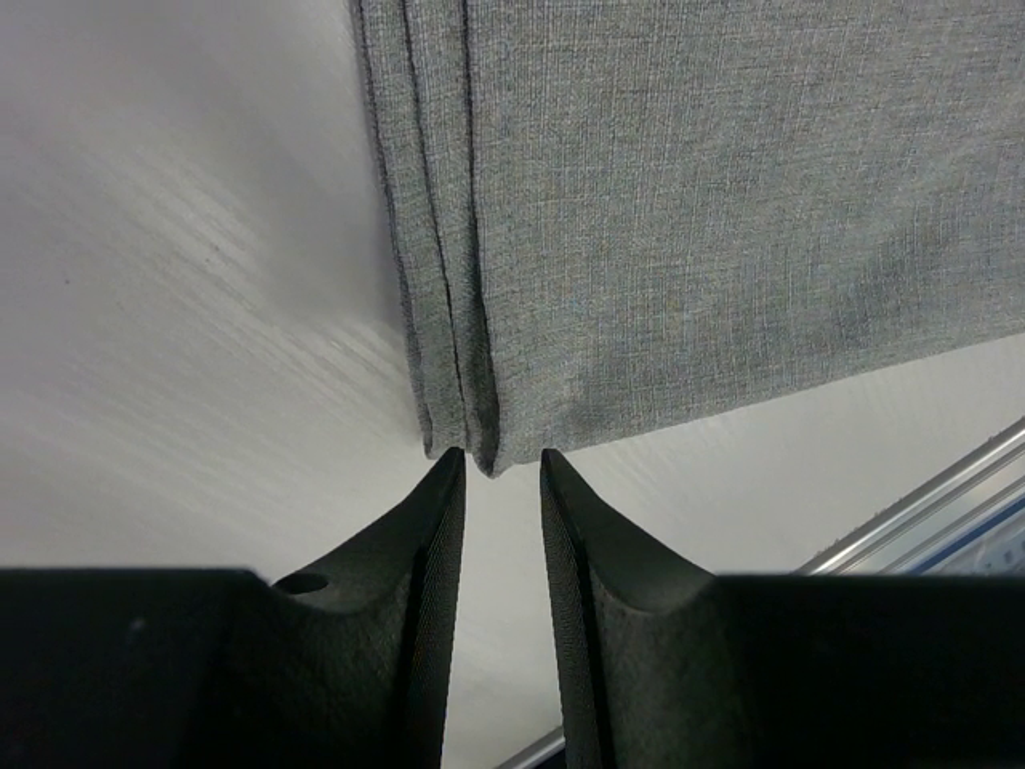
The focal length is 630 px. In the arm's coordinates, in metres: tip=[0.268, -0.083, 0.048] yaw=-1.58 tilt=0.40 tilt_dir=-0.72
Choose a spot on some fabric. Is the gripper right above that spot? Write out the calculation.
Fabric: at (670, 212)
Spot straight below the gripper: (472, 399)
Error right in the image ≈ 0.055 m
Error up in the image ≈ 0.047 m
Image right, in the arm's axes = (cos(yaw), sin(yaw)) = (cos(-1.58), sin(-1.58)) = (-0.009, -1.000)
Image up, in the arm's axes = (-sin(yaw), cos(yaw)) = (1.000, -0.009)
Move = error right × image right + error up × image up = 0.055 × (-0.009, -1.000) + 0.047 × (1.000, -0.009) = (0.047, -0.055) m
New position = tip + move = (0.268, -0.083) + (0.047, -0.055) = (0.315, -0.138) m
Length of the move = √(0.047² + (-0.055)²) = 0.072 m
Lined up (within 0.02 m)? 0.072 ≥ 0.02, so no
